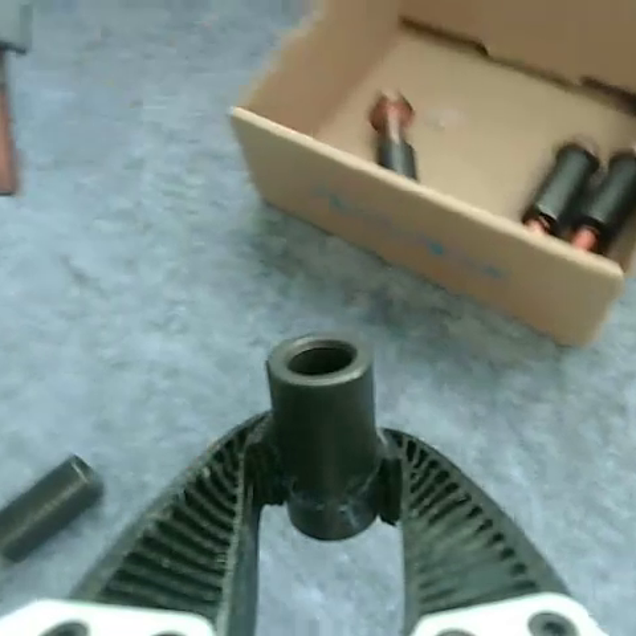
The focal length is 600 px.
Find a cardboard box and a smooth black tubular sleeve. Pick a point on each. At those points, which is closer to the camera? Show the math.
Cardboard box: at (504, 78), depth: about 29.5 cm
Smooth black tubular sleeve: at (68, 489), depth: about 19.9 cm
Compare the depths: 19.9 < 29.5
Closer: smooth black tubular sleeve
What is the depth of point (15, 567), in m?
0.202
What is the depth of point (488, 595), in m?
0.081
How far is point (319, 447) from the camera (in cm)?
10.3
